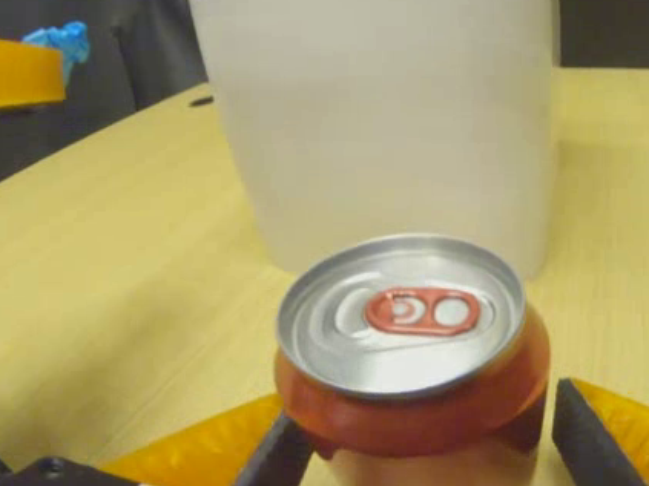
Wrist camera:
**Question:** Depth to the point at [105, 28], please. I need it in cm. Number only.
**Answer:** 100.4

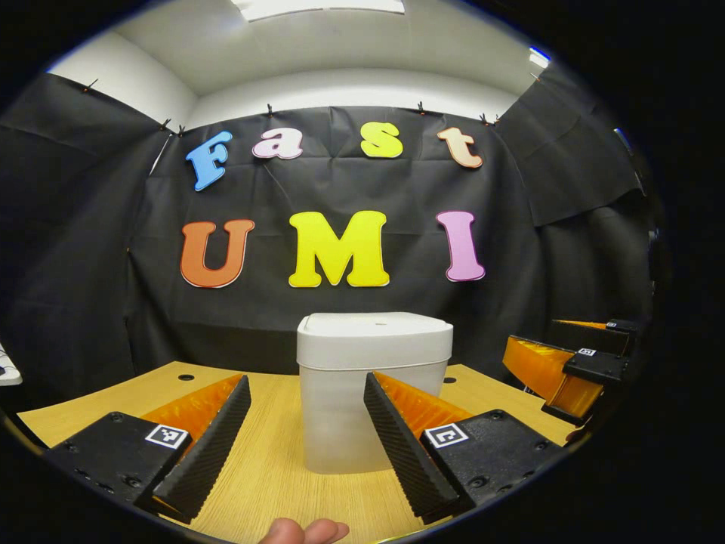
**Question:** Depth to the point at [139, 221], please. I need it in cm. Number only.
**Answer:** 68.8

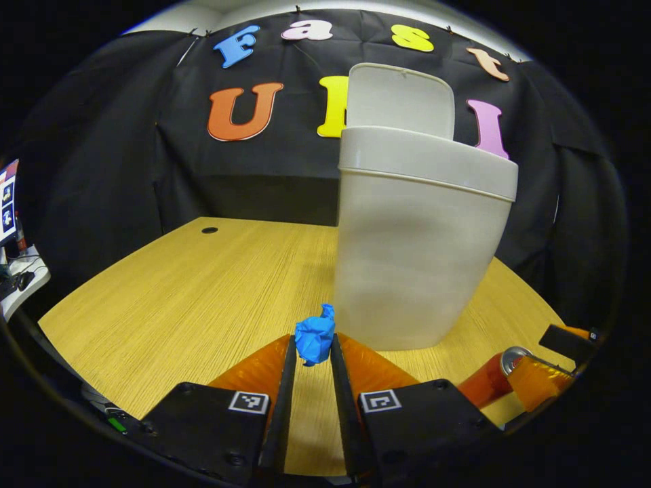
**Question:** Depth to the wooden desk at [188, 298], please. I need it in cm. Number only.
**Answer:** 30.4

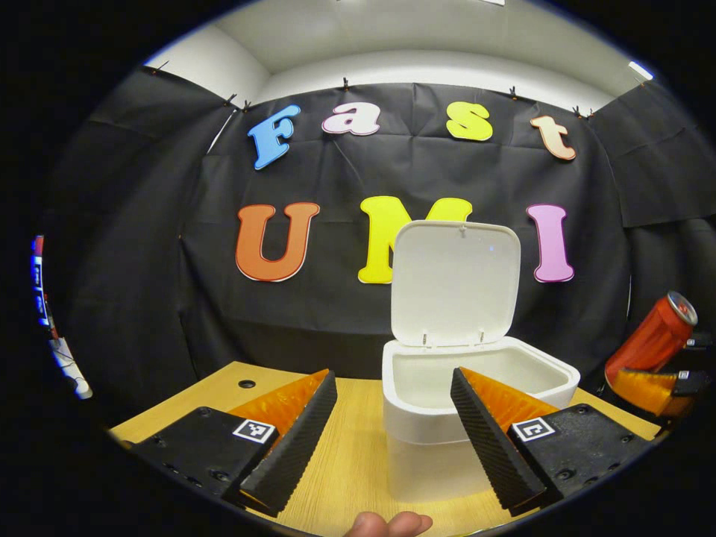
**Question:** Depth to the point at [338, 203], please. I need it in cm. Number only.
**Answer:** 70.5

